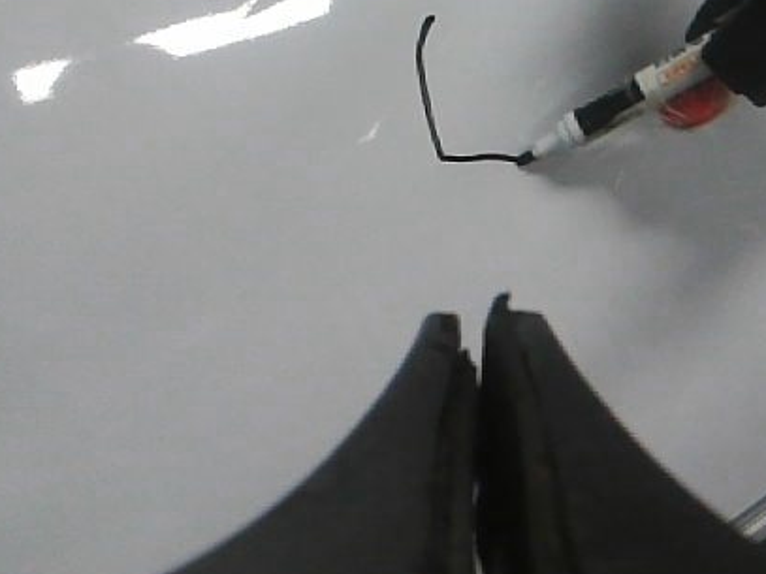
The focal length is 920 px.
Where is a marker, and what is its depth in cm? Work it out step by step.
Position in the image: (661, 79)
Edge pixels: (517, 156), (701, 60)
Span in pixels = √((701 − 517)² + (156 − 60)²) = 208 px
Real span ≈ 8.1 cm
Distance = focal length × real span / span in pixels = 920 × 8.1 / 208 = 35.8 cm
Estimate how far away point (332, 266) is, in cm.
33.5
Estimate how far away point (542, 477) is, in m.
0.08
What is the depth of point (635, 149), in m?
0.39
